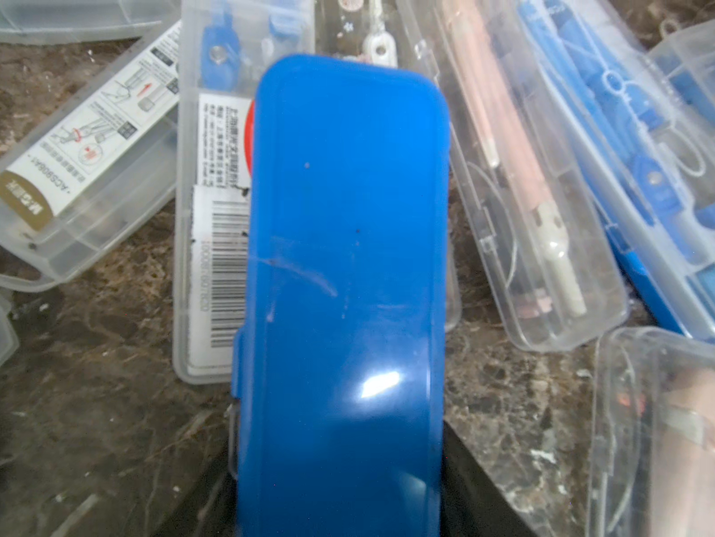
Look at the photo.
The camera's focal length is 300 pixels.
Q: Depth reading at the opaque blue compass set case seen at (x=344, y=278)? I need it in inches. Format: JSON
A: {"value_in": 2.7}
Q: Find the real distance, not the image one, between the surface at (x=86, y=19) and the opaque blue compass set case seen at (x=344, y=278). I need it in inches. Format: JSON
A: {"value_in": 5.9}
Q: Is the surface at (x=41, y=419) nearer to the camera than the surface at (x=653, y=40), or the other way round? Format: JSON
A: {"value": "surface at (x=41, y=419)"}
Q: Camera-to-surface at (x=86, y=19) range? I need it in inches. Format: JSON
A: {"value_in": 4.5}
